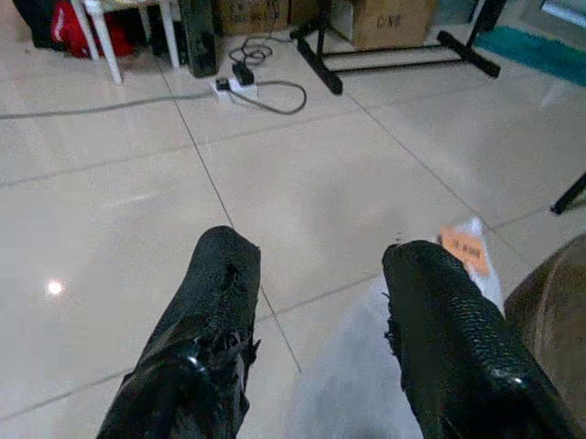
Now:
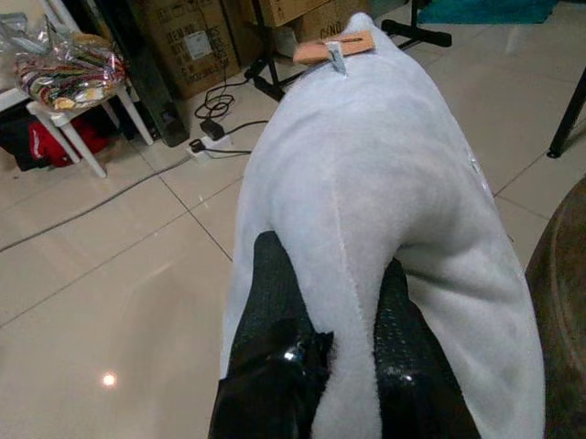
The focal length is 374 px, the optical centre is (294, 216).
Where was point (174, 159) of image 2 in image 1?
[195, 90]
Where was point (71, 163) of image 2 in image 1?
[89, 58]
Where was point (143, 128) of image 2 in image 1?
[174, 49]
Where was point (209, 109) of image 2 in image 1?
[245, 54]
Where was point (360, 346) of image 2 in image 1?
moved
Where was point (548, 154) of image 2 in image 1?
[552, 209]
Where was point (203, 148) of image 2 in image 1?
[228, 89]
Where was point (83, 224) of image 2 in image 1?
[84, 122]
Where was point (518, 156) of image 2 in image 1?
[524, 202]
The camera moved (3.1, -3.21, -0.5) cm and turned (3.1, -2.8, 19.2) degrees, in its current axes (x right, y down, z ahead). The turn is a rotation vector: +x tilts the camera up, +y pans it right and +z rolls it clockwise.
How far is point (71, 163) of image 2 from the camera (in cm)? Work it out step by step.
Same point in image 1: (89, 58)
Lens distortion: small
Without the rotation = (89, 58) rotated by (-3.1, 2.8, -19.2) degrees = (80, 154)
Shift in x = 80 − 71 = 9 px, too small to triangulate
Estimated depth ≈ 134.6 cm
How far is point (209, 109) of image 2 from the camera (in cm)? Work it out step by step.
Same point in image 1: (245, 54)
Lens distortion: small
Without the rotation = (245, 54) rotated by (-3.1, 2.8, -19.2) degrees = (218, 100)
Shift in x = 218 − 209 = 9 px, too small to triangulate
Estimated depth ≈ 139.4 cm
